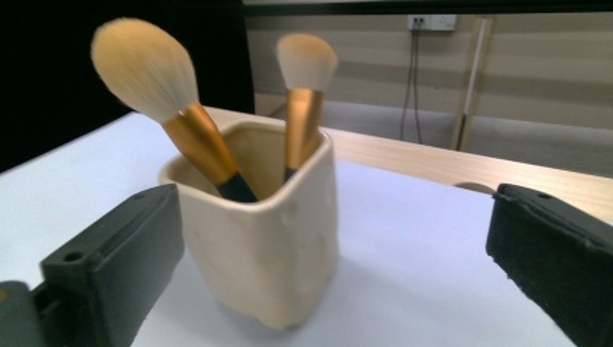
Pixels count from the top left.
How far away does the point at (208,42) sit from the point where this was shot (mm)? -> about 1233mm
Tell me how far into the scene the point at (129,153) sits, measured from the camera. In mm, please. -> about 427mm
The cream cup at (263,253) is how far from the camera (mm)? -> about 157mm
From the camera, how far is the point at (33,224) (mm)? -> about 320mm
